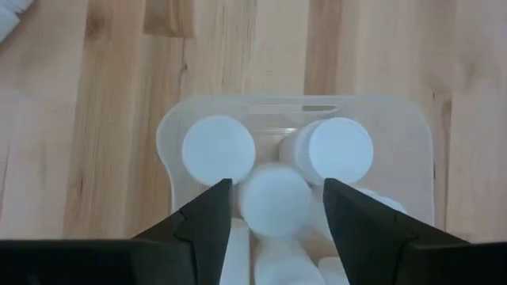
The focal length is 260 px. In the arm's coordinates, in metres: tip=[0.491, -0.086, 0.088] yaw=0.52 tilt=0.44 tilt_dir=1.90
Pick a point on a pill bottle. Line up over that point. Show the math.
Pill bottle: at (276, 200)
Where the gripper would land: (271, 183)
Gap right in the picture: about 0.002 m
Gap up in the picture: about -0.009 m
Picture right, in the arm's axes = (cos(yaw), sin(yaw)) = (cos(0.52), sin(0.52)) = (0.868, 0.497)
Picture up, in the arm's axes = (-sin(yaw), cos(yaw)) = (-0.497, 0.868)
Move = gap right * picture right + gap up * picture up = 0.002 * (0.868, 0.497) + (-0.009) * (-0.497, 0.868) = (0.006, -0.007) m
New position = tip + move = (0.491, -0.086) + (0.006, -0.007) = (0.497, -0.093) m
Length of the move = sqrt(0.006^2 + (-0.007)^2) = 0.009 m
Lined up to begin with (within 0.02 m)? 0.009 < 0.02, so yes
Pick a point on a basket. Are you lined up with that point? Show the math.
Basket: at (412, 126)
Where the gripper would land: (271, 183)
Gap right in the picture: about 0.132 m
Gap up in the picture: about 0.041 m
Picture right, in the arm's axes = (cos(yaw), sin(yaw)) = (cos(0.52), sin(0.52)) = (0.868, 0.497)
Picture up, in the arm's axes = (-sin(yaw), cos(yaw)) = (-0.497, 0.868)
Move = gap right * picture right + gap up * picture up = 0.132 * (0.868, 0.497) + 0.041 * (-0.497, 0.868) = (0.094, 0.101) m
New position = tip + move = (0.491, -0.086) + (0.094, 0.101) = (0.585, 0.015) m
Length of the move = sqrt(0.094^2 + 0.101^2) = 0.138 m
Lined up (within 0.02 m)? 0.138 >= 0.02, so no
